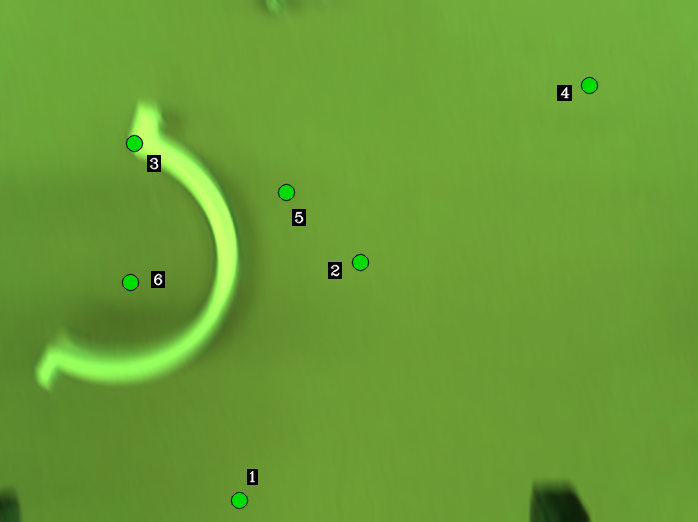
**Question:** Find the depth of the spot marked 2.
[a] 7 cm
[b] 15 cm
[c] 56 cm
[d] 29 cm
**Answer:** c

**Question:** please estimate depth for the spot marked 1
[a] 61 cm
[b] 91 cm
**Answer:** a

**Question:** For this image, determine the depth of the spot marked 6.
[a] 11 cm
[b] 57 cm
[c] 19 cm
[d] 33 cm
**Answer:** b

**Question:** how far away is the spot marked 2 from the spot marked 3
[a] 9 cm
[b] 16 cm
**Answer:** b

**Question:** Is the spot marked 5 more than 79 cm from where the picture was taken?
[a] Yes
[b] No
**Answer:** b

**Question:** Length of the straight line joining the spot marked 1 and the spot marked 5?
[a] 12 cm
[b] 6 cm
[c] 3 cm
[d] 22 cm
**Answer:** d

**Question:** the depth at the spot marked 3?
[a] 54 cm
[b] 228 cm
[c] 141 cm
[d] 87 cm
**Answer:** a

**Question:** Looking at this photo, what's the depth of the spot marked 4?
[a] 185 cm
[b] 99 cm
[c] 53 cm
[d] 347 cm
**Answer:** c

